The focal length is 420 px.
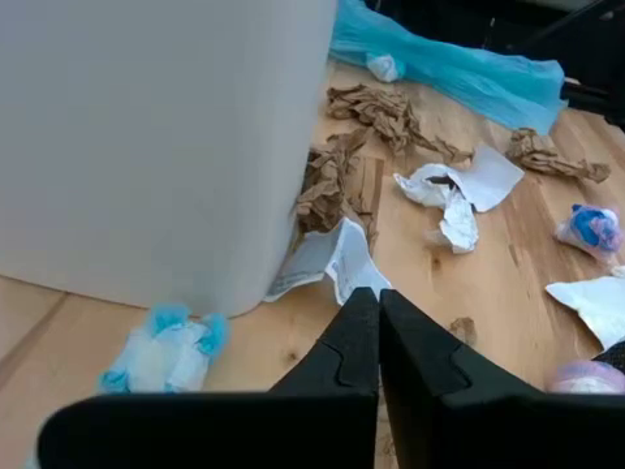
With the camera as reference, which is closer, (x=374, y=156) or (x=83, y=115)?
(x=83, y=115)

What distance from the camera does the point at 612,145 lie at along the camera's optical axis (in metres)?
0.560

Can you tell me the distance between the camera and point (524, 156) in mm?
464

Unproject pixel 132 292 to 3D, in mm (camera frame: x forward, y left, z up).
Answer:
(248, 103, -33)

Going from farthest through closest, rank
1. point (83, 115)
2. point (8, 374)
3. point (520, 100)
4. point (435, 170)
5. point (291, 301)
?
point (520, 100), point (435, 170), point (291, 301), point (8, 374), point (83, 115)

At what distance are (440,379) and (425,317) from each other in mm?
26

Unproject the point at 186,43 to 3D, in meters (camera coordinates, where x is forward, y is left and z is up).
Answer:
(0.154, 0.044, 0.068)

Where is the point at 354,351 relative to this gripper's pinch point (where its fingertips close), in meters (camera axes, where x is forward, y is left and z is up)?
(-0.037, 0.011, 0.000)

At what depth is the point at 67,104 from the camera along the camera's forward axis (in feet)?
0.577

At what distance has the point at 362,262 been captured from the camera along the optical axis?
281 mm

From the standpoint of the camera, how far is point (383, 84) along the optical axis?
0.601 m

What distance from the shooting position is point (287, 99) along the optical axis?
0.603 feet

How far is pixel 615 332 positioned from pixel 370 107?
1.056ft

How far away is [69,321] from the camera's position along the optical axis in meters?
0.242

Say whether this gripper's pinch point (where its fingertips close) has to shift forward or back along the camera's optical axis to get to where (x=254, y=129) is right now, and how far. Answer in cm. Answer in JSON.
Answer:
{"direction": "forward", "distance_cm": 6.9}

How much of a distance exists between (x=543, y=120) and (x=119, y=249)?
558 mm

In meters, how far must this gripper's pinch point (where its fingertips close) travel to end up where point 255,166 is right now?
0.106

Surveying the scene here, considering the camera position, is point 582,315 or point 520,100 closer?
point 582,315

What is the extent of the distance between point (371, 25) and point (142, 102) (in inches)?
21.05

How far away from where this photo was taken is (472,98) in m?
0.591

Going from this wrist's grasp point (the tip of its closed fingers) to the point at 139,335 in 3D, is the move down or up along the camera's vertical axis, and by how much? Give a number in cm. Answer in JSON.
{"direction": "down", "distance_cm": 2.9}

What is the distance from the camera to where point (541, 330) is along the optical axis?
0.284 m

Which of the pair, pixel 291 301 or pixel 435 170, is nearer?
pixel 291 301

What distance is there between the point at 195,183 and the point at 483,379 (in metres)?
0.160

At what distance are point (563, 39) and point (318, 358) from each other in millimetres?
768

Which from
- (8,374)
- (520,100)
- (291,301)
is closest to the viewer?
(8,374)

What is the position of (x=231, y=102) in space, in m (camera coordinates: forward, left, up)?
(0.167, 0.031, 0.051)
